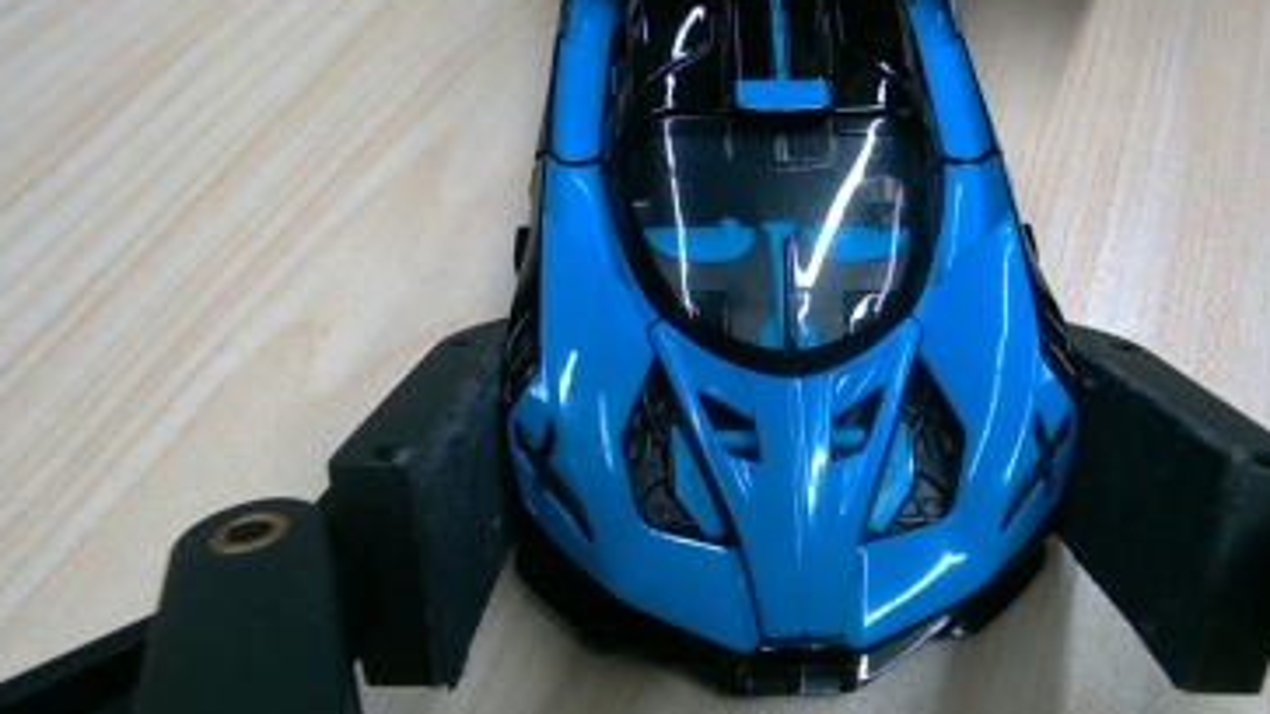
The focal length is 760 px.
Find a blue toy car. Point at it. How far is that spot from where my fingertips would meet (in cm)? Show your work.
Where the fingertips would meet: at (778, 369), depth ≈ 11.4 cm
Blue toy car: at (788, 372), depth ≈ 7.8 cm
Forward = object depth - fingertip depth = 7.8 - 11.4 = -3.6 cm
Right of the fingertips ≈ -0.2 cm
Down from the fingertips ≈ -0.2 cm
Distance = sqrt(forward^2 + right^2 + down^2) = sqrt((-3.6)^2 + (-0.2)^2 + (-0.2)^2) = 3.6 cm
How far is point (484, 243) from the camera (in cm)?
12.6
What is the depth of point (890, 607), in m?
0.07
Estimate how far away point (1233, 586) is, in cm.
6.4
